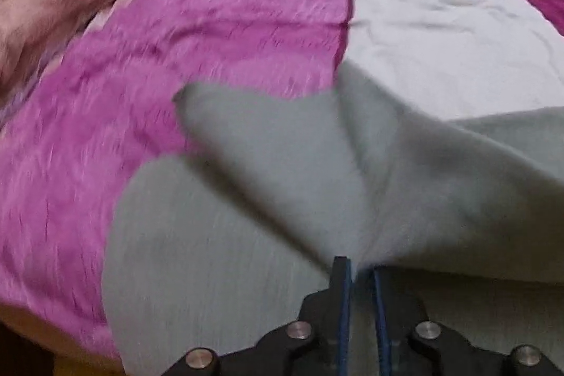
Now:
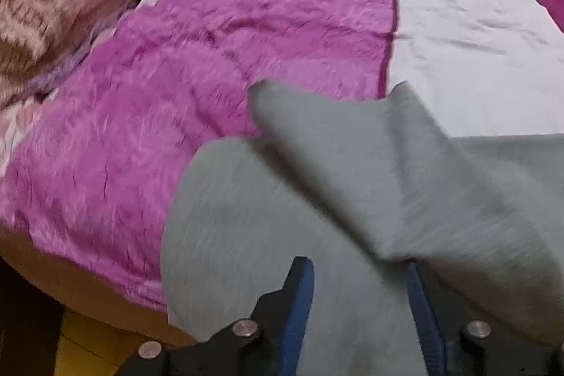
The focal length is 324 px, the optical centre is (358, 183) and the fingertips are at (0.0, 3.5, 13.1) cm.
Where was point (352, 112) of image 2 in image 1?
[297, 107]
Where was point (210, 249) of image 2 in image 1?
[153, 289]
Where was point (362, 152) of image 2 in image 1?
[311, 152]
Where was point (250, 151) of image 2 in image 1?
[188, 169]
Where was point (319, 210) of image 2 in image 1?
[269, 230]
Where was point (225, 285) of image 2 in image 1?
[171, 330]
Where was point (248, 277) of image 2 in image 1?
[195, 318]
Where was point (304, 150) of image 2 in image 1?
[242, 160]
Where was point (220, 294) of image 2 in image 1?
[168, 339]
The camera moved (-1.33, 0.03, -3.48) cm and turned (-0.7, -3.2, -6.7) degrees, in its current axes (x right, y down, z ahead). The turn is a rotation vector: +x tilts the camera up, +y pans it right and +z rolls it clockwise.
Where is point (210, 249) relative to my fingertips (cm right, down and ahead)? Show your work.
Match in image 1: (153, 289)
Lens distortion: too large to triangulate
Depth by eye ≈ 16.5 cm
Right of the camera ≈ -8.2 cm
Down from the camera ≈ 3.7 cm
Offset = (right, down, depth) − fingertips = (-8.2, 3.7, 16.5) − (0.0, 3.5, 13.1) = (-8.2, 0.2, 3.4) cm
Would the fingertips close on that exact spot? no
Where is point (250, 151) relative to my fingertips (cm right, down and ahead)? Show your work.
Match in image 1: (188, 169)
Lens distortion: too large to triangulate
Depth by eye ≈ 20.1 cm
Right of the camera ≈ -7.0 cm
Down from the camera ≈ -2.1 cm
Offset = (right, down, depth) − fingertips = (-7.0, -2.1, 20.1) − (0.0, 3.5, 13.1) = (-7.0, -5.6, 7.0) cm
Would the fingertips close on that exact spot? no
